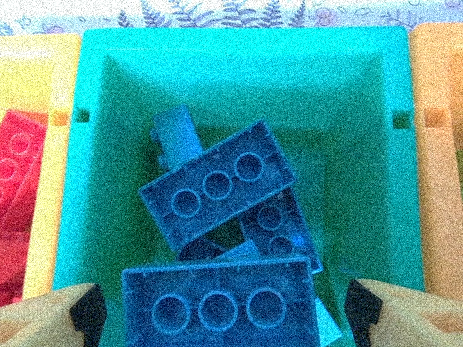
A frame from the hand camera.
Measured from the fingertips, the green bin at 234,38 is 9.0 centimeters away.
